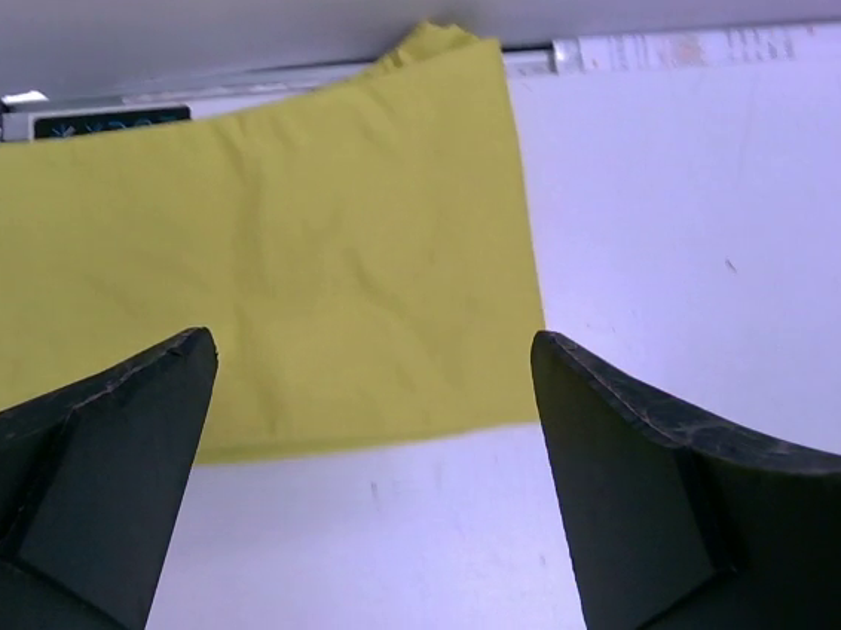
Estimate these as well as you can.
[INFO] the trousers at (254, 274) side-to-side offset relative to the gripper: left: 9.0 cm
[INFO] approach-axis distance from the fingertips to the trousers at (254, 274): 17.5 cm
